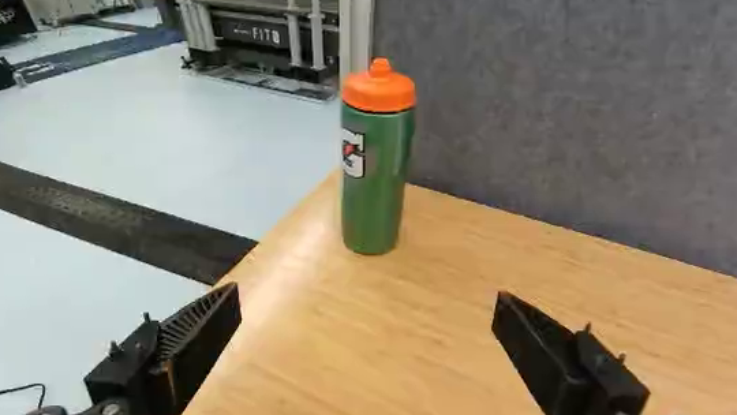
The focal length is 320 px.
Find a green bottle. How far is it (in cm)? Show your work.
Position in the image: (377, 174)
Endpoints: (378, 58), (378, 254)
Size in the image = 254 - 58 = 196 px
Actual size ≈ 22.4 cm
Depth = focal length × actual size / size in the image = 320 × 22.4 / 196 = 36.6 cm
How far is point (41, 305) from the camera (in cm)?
113.7
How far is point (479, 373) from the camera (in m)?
0.311
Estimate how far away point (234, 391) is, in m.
0.289
